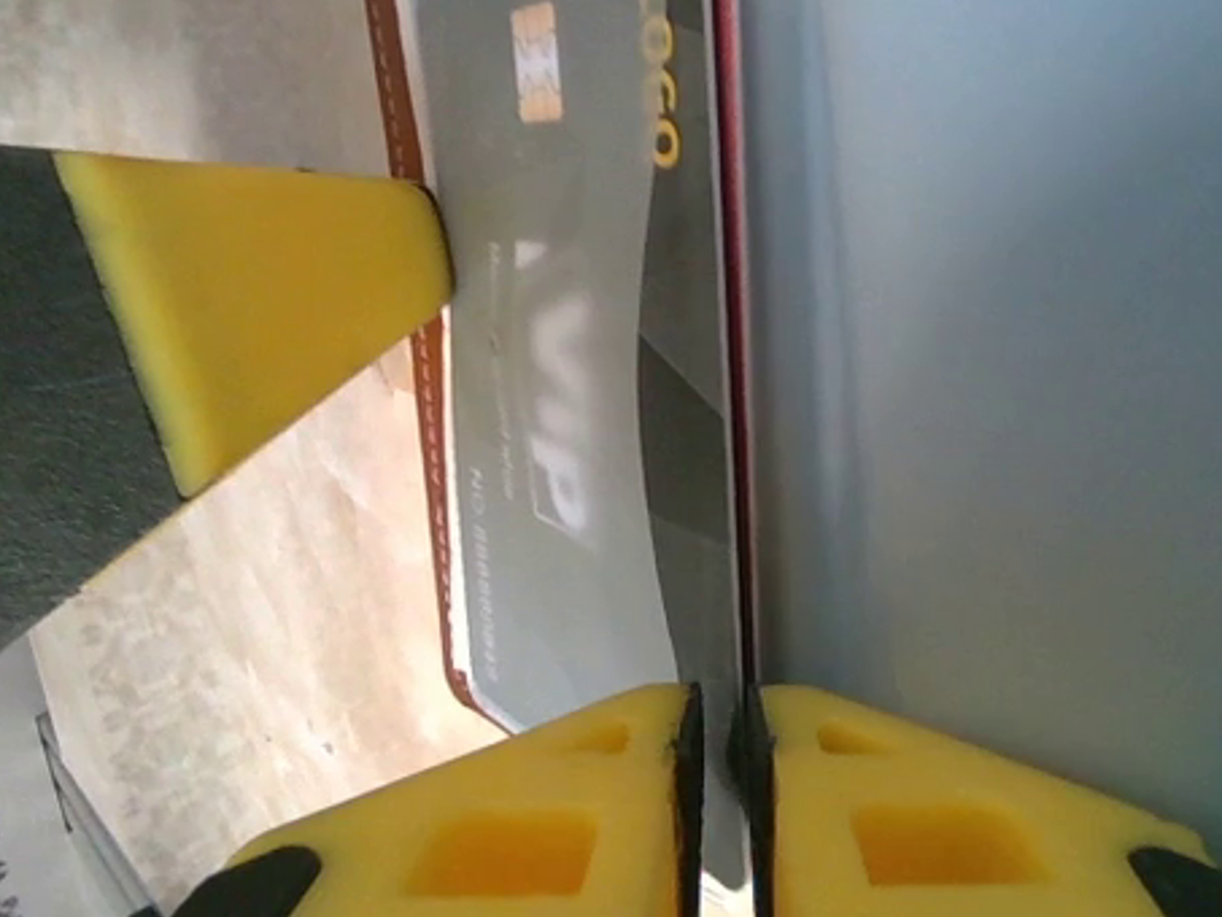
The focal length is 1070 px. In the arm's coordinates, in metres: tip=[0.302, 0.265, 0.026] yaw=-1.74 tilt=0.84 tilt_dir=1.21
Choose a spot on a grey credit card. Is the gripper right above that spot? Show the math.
Grey credit card: pixel (567, 55)
Where the gripper would land: (738, 729)
Error right in the picture ≈ -0.028 m
Error up in the picture ≈ 0.057 m
Picture right, in the arm's axes = (cos(yaw), sin(yaw)) = (cos(-1.74), sin(-1.74)) = (-0.168, -0.986)
Picture up, in the arm's axes = (-sin(yaw), cos(yaw)) = (0.986, -0.168)
Move = error right × picture right + error up × picture up = -0.028 × (-0.168, -0.986) + 0.057 × (0.986, -0.168) = (0.061, 0.018) m
Goal = tip + move = (0.302, 0.265) + (0.061, 0.018) = (0.363, 0.283) m
Distance to move = √(0.061² + 0.018²) = 0.064 m
Lined up (within 0.02 m)? 0.064 ≥ 0.02, so no
